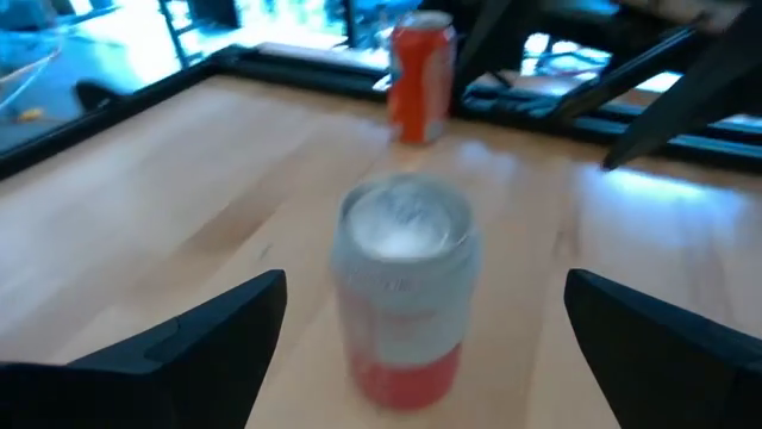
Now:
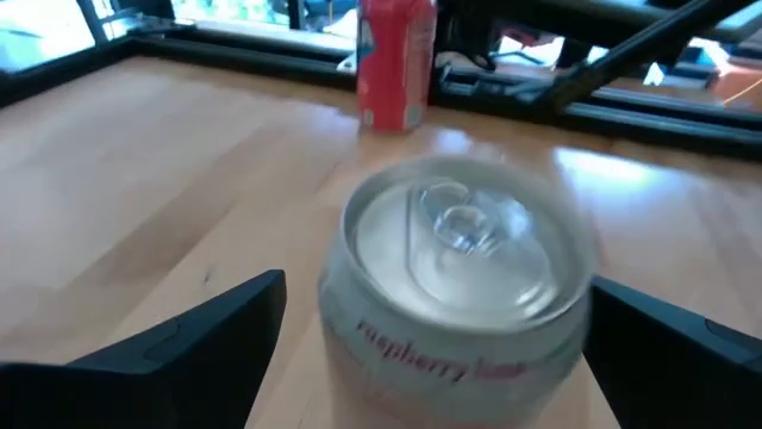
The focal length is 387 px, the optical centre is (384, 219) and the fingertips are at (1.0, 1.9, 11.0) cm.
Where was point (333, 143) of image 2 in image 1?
[368, 150]
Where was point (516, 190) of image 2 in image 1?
[444, 197]
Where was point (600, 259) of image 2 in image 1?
[578, 251]
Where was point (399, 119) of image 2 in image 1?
[420, 133]
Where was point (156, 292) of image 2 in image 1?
[229, 263]
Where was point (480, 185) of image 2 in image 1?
[423, 193]
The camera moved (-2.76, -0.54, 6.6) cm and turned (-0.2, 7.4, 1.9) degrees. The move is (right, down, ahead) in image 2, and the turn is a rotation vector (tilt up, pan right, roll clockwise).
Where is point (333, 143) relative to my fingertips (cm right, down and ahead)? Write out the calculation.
Same point in image 1: (368, 150)
Lens distortion: small
Without the rotation = (368, 150) rotated by (0.2, -7.4, -1.9) degrees = (315, 149)
Shift in x = 315 − 333 = -18 px
Pixels from centre = 315 − 384 = -69 px
Depth = (focal length × move right − pixels from centre × move ahead) / shift = (387 × (-2.76) − (-69) × 6.6) / (-18) = (-1068.12 − (-455.4)) / (-18) = -612.72 / (-18) = 34.0 cm
Right of the camera = (x − centre x) × depth / focal length = (333 − 384) × 34.0 / 387 = -4.5 cm
Down from the camera = (y − centre y) × depth / focal length = (143 − 219) × 34.0 / 387 = -6.7 cm
From the fingertips = (right, down, depth) − fingertips = (-4.5, -6.7, 34.0) − (1.0, 1.9, 11.0) = (-5.5, -8.6, 23.0) cm
Between the fingers? no
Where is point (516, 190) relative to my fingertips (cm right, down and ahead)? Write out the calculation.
Same point in image 1: (444, 197)
Lens distortion: small
Without the rotation = (444, 197) rotated by (0.2, -7.4, -1.9) degrees = (393, 195)
Shift in x = 393 − 516 = -123 px
Pixels from centre = 393 − 384 = 9 px
Depth = (focal length × move right − pixels from centre × move ahead) / shift = (387 × (-2.76) − 9 × 6.6) / (-123) = (-1068.12 − 59.4) / (-123) = -1127.52 / (-123) = 9.2 cm
Right of the camera = (x − centre x) × depth / focal length = (516 − 384) × 9.2 / 387 = 3.1 cm
Down from the camera = (y − centre y) × depth / focal length = (190 − 219) × 9.2 / 387 = -0.7 cm
From the fingertips = (right, down, depth) − fingertips = (3.1, -0.7, 9.2) − (1.0, 1.9, 11.0) = (2.1, -2.6, -1.8) cm
Between the fingers? no
